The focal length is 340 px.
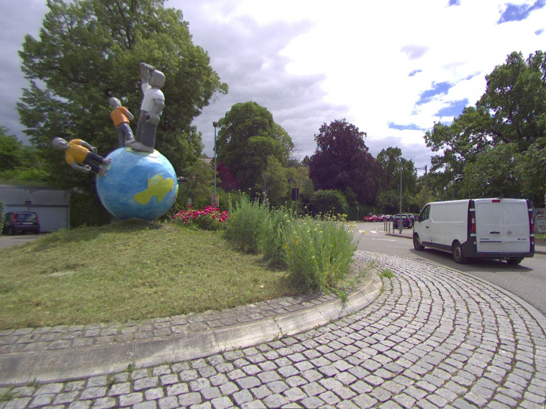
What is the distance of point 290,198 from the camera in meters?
48.3

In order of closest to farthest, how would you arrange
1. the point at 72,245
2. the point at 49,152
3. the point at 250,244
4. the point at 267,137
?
1. the point at 72,245
2. the point at 250,244
3. the point at 49,152
4. the point at 267,137

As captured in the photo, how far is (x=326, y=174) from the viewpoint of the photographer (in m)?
73.2

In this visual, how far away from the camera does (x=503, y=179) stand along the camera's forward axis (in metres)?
24.4

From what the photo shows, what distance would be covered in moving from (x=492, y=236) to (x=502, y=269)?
94cm

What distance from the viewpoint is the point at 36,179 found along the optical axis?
28900 mm

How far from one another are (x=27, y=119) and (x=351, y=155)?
57.1 meters

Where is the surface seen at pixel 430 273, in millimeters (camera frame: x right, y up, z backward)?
(3742, -1579, -7752)

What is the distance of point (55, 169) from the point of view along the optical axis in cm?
2511

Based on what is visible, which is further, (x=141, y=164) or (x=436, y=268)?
(x=436, y=268)

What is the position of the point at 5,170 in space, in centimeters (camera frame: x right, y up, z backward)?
(-2642, 320, -3504)

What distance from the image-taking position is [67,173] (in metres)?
25.2

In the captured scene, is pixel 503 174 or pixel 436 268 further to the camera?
pixel 503 174

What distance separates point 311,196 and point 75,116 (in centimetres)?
4369

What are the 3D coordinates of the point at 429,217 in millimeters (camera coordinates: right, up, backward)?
(5761, -451, -12024)

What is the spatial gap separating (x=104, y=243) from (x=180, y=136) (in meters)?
23.8

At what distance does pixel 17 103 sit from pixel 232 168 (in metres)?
23.5

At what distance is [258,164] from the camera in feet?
137

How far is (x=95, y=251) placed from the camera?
6246mm

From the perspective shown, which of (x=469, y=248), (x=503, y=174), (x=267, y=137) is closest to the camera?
(x=469, y=248)

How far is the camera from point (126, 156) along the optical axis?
25.6ft

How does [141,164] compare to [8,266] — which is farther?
[141,164]

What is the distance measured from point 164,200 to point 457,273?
7.36 m
